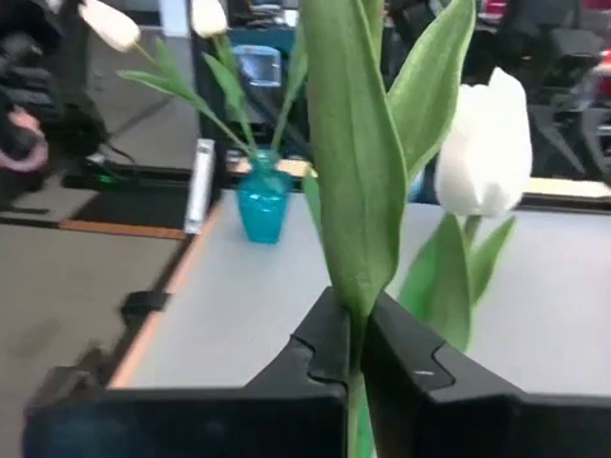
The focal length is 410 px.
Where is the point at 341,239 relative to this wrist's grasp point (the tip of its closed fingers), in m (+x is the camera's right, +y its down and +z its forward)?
(-0.007, -0.017, -0.018)

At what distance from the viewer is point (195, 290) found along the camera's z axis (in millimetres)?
507

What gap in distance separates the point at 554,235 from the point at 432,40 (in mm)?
646

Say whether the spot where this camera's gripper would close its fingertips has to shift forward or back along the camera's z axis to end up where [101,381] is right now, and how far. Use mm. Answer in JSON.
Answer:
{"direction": "forward", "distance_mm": 286}

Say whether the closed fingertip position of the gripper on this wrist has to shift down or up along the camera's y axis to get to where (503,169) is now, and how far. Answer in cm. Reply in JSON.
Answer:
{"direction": "up", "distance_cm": 3.8}

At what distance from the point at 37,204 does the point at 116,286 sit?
3.188 feet

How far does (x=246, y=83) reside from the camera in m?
0.607

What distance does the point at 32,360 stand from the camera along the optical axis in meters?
1.395

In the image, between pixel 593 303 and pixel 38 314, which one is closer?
pixel 593 303

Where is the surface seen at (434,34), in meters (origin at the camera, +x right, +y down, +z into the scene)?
(0.032, -0.048, 0.100)

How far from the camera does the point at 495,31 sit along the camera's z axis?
0.436 m

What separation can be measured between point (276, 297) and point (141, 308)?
0.157 metres

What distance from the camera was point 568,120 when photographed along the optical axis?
38.8 centimetres

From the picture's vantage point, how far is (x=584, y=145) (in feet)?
1.229

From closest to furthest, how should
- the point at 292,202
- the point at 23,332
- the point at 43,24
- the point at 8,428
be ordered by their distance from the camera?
the point at 43,24
the point at 292,202
the point at 8,428
the point at 23,332

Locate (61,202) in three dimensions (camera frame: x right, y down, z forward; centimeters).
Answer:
(-135.2, -14.4, 231.0)

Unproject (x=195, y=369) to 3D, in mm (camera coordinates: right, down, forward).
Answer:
(-109, 140, 409)

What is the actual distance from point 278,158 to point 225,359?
0.891ft

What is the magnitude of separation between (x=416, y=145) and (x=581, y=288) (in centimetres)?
55.2

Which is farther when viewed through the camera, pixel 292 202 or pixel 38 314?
pixel 38 314

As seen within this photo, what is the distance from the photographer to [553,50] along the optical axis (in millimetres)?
378

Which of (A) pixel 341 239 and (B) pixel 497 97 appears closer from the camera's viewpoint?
(A) pixel 341 239

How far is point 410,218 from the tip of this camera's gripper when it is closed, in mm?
571

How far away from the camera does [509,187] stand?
0.131 meters

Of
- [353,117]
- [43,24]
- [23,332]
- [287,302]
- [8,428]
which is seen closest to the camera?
[353,117]

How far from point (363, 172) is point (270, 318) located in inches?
15.93

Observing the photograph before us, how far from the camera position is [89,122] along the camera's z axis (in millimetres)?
673
